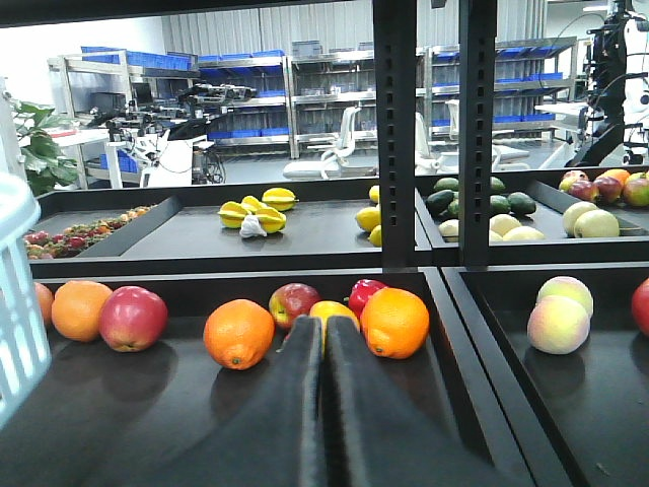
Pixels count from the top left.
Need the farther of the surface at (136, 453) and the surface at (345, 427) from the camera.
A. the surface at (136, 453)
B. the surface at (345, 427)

A

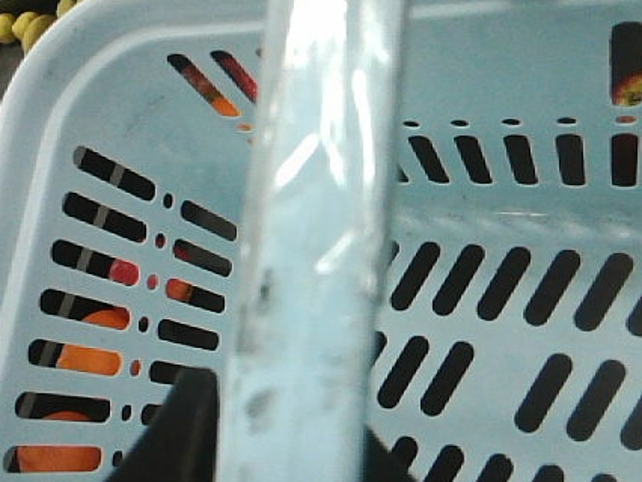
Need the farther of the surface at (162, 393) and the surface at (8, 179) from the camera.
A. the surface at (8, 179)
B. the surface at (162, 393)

B

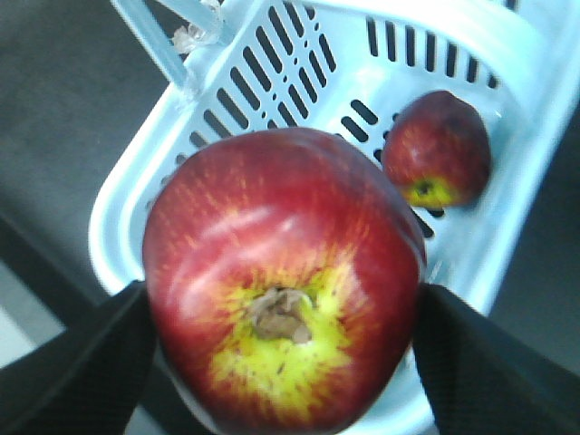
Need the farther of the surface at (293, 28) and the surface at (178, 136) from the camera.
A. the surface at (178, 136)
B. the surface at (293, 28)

B

